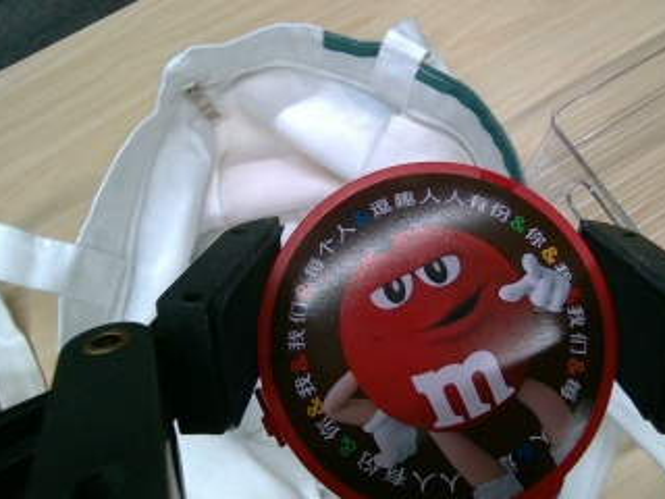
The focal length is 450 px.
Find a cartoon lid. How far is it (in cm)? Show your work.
Pixel: (437, 348)
Edges: (260, 327), (613, 332)
Apparent span = √((613 − 260)² + (332 − 327)²) = 353 px
Physical span ≈ 5.7 cm
Distance from the camera = focal length × physical span ÷ apparent span = 450 × 5.7 ÷ 353 = 7.3 cm
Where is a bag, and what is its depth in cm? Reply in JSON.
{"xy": [300, 107], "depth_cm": 27.3}
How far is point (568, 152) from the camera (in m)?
0.304
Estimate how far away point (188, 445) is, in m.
0.223
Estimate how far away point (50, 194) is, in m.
0.319
